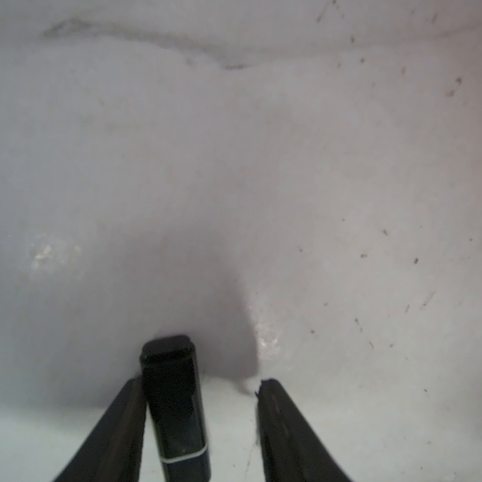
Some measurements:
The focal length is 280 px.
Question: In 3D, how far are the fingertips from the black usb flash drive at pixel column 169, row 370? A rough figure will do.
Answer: 2 cm.

